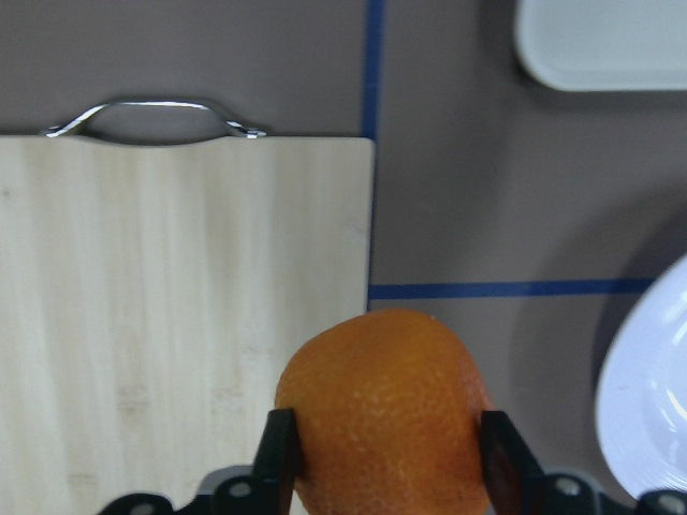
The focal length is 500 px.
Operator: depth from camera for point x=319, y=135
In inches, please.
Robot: 10.8
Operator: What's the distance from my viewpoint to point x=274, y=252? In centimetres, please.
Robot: 29.0
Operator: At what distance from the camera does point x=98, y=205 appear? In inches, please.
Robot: 11.0
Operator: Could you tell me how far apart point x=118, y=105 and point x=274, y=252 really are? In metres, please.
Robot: 0.115
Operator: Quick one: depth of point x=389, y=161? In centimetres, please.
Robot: 28.0
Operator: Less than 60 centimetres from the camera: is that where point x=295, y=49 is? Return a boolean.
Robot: true
